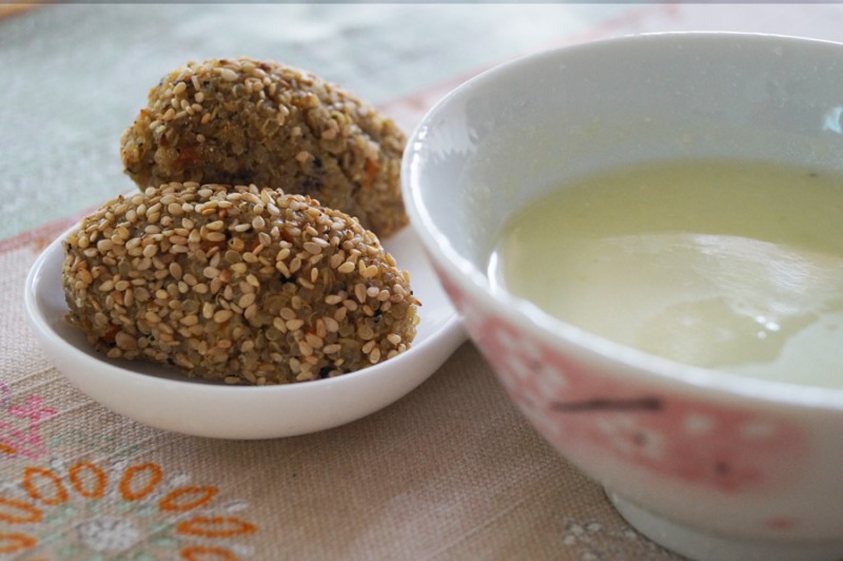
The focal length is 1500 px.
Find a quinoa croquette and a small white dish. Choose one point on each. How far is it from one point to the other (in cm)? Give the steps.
Quinoa croquette: at (236, 284), depth ≈ 29.1 cm
Small white dish: at (242, 402), depth ≈ 28.0 cm
Offset in the image plane ≈ 2.2 cm
Depth offset = 29.1 − 28.0 = 1.1 cm
Distance = √(offset in the image plane² + depth offset²) = √(2.2² + 1.1²) = 2.5 cm
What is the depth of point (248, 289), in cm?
29.1
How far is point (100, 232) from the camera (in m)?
0.303
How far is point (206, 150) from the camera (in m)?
0.323
